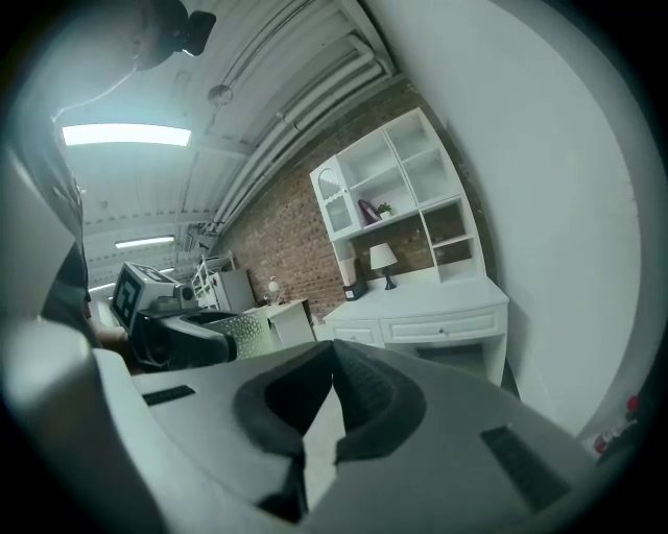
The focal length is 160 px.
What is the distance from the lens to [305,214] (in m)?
1.80

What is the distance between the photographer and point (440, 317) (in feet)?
1.97

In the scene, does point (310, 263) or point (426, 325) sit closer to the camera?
point (426, 325)

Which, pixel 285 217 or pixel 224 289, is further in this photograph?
pixel 224 289

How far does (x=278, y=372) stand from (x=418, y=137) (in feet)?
4.93

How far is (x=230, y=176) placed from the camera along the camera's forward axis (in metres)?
2.11

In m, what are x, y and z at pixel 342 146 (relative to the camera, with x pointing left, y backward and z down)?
(-0.085, -1.375, -1.198)

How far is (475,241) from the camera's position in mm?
726

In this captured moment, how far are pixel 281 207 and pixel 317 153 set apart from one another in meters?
0.84

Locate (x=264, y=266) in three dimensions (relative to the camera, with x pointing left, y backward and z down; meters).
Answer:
(1.146, -2.457, 0.030)

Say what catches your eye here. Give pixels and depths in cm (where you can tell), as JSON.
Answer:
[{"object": "lamp", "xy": [383, 259], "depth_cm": 115.2}, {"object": "brick wall", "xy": [288, 245], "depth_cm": 204.7}, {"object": "plain white wall", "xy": [564, 208]}, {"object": "dimpled cup", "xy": [247, 330], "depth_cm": 13.8}, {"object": "white desk", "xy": [428, 312], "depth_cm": 63.5}, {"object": "shelf", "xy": [392, 176], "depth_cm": 105.1}]

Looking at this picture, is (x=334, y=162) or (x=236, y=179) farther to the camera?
(x=236, y=179)

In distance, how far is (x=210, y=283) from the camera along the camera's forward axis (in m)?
2.53

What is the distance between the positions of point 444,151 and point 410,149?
0.35 meters

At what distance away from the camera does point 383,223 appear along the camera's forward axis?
1110 mm

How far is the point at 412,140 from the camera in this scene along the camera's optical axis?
95.9 centimetres

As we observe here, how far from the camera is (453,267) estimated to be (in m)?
0.99

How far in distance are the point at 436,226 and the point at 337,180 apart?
0.85 m
